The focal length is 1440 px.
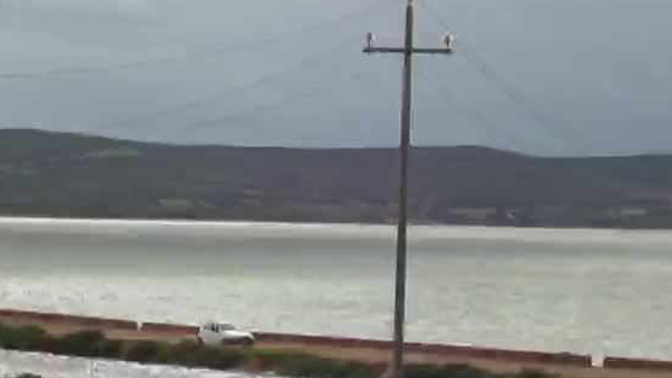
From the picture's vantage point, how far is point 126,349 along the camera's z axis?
7882 cm

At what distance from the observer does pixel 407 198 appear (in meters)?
23.1

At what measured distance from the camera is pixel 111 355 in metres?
78.1

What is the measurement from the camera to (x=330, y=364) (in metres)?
71.0

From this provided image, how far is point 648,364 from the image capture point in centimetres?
7494
